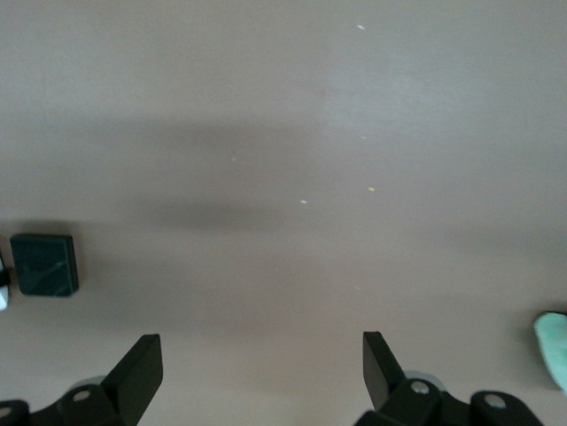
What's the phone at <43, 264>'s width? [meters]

About 0.076 m across.

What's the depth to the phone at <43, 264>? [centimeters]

Around 43.8 cm.

